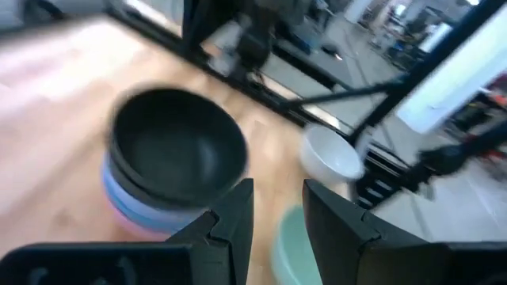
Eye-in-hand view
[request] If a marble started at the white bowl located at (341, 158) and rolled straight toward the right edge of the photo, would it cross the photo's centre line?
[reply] no
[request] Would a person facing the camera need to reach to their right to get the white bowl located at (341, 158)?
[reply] no
